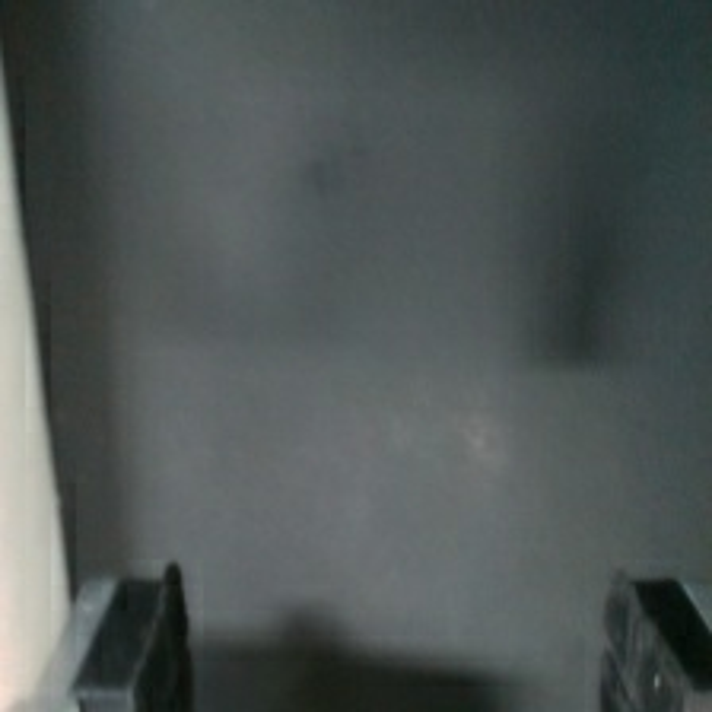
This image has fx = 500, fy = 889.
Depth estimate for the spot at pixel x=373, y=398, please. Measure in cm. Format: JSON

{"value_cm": 10.4}

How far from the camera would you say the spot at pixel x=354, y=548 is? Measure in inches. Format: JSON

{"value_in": 4.5}

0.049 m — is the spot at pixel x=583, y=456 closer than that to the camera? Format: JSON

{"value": false}

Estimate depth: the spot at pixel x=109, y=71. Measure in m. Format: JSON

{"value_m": 0.090}

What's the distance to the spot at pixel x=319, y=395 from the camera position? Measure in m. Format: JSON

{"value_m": 0.104}

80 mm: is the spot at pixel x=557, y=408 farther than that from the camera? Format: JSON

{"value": true}

